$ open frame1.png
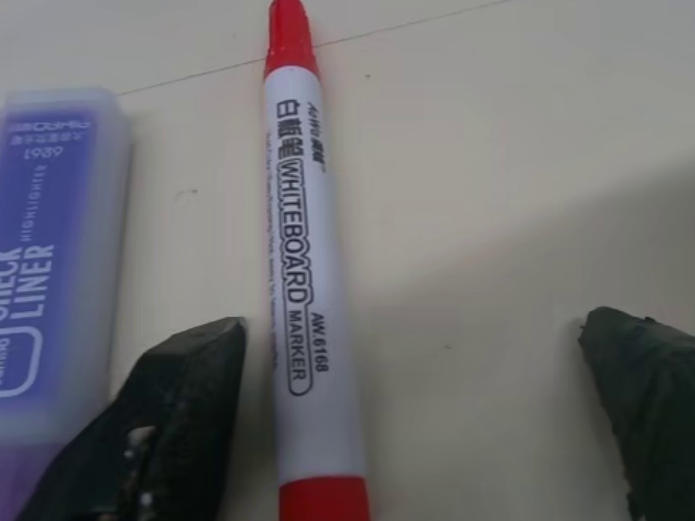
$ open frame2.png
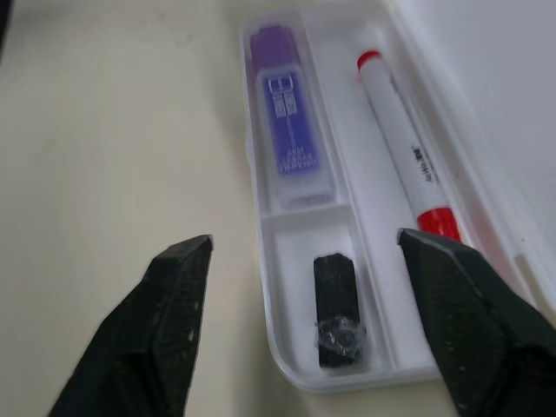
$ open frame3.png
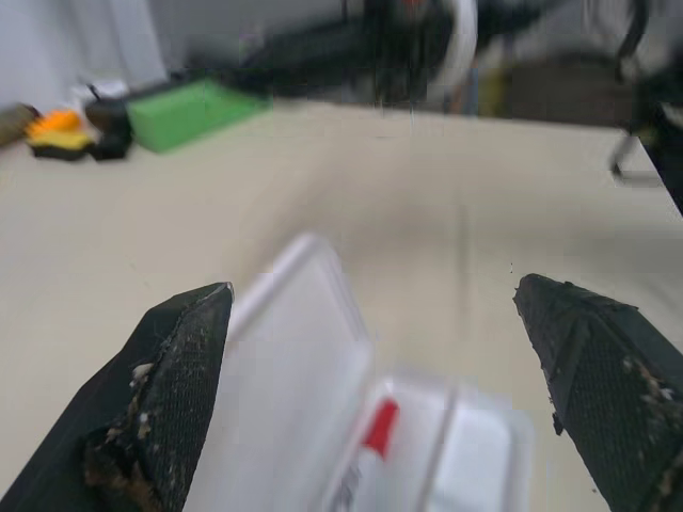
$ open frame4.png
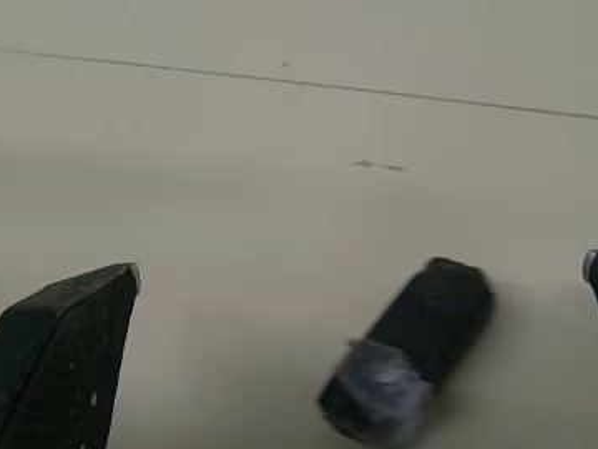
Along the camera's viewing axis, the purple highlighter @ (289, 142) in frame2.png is 17 centimeters out.
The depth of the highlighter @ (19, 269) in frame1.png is 10 centimeters.
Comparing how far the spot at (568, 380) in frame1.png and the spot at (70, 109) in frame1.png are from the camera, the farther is the spot at (70, 109) in frame1.png.
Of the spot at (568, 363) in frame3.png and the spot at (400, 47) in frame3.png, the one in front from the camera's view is the spot at (568, 363) in frame3.png.
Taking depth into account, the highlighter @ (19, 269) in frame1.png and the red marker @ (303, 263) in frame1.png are 5 centimeters apart.
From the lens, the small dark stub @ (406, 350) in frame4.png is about 12 centimeters away.
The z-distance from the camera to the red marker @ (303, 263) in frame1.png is 11 centimeters.
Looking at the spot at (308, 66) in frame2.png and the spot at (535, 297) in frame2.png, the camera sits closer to the spot at (535, 297) in frame2.png.
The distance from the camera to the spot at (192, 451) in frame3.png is 7 centimeters.
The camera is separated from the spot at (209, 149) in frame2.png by 18 centimeters.
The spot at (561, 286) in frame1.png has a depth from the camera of 11 centimeters.
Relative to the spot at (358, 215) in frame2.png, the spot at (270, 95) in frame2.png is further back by 3 centimeters.
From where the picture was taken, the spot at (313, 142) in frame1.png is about 12 centimeters away.
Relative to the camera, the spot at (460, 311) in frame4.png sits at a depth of 12 centimeters.
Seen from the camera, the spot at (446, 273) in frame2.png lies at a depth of 7 centimeters.
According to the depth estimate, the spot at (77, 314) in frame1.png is 10 centimeters from the camera.
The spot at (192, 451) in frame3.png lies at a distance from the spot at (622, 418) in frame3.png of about 7 centimeters.
